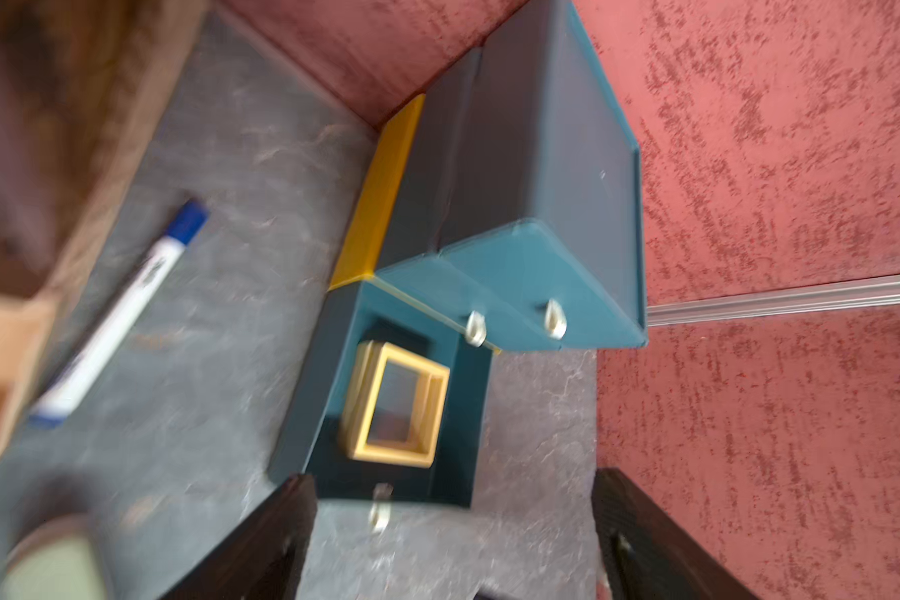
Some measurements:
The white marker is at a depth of 192mm.
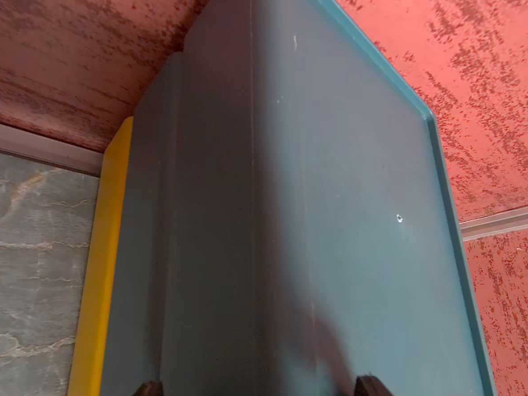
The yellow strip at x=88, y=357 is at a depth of 193mm.
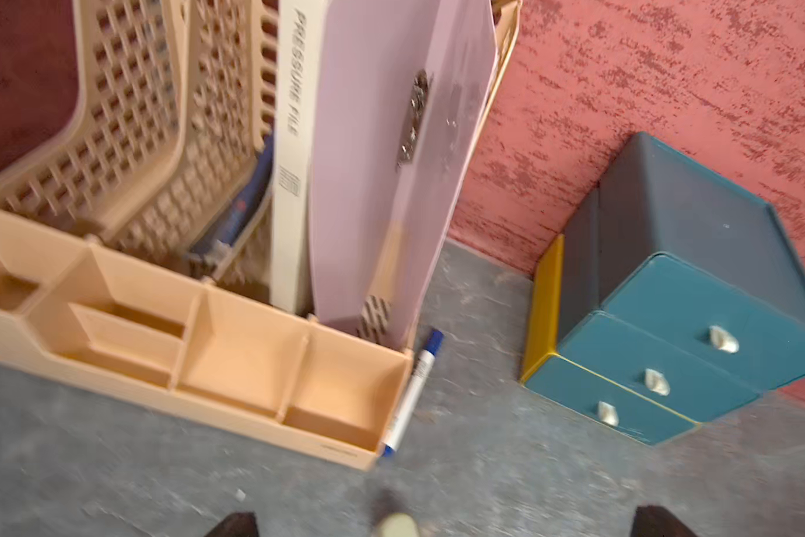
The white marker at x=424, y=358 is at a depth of 425mm.
